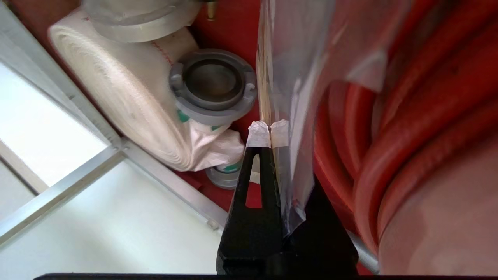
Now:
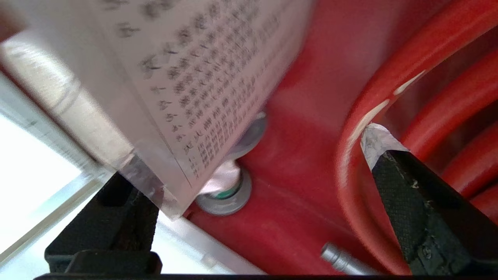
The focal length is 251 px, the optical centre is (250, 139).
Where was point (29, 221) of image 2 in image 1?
[68, 182]
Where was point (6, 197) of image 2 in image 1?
[52, 166]
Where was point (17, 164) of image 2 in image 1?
[61, 140]
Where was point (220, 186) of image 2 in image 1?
[225, 160]
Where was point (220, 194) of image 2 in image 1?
[226, 168]
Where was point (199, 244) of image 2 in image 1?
[205, 211]
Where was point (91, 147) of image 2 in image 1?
[118, 122]
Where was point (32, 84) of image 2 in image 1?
[72, 62]
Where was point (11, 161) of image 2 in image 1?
[56, 137]
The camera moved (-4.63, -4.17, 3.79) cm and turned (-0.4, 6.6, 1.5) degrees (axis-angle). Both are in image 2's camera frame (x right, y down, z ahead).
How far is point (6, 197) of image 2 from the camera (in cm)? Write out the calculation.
Match in image 1: (52, 166)
Lens distortion: small
With the camera's turn undone = (52, 166) rotated by (0.4, -6.6, -1.5) degrees = (1, 173)
Parallax in y = 173 - 197 = -24 px
Pixels from centre = 173 - 139 = 34 px
Depth = (focal length × move down - pixels from centre × move ahead) / parallax = (251 × (-4.17) - 34 × 3.79) / (-24) = (-1046.67 - 128.86) / (-24) = -1175.53 / (-24) = 49.0 cm
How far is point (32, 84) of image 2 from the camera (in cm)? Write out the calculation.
Match in image 1: (72, 62)
Lens distortion: small
With the camera's turn undone = (72, 62) rotated by (0.4, -6.6, -1.5) degrees = (22, 58)
Parallax in y = 58 - 84 = -26 px
Pixels from centre = 58 - 139 = -81 px
Depth = (focal length × move down - pixels from centre × move ahead) / parallax = (251 × (-4.17) - (-81) × 3.79) / (-26) = (-1046.67 - (-306.99)) / (-26) = -739.68 / (-26) = 28.4 cm
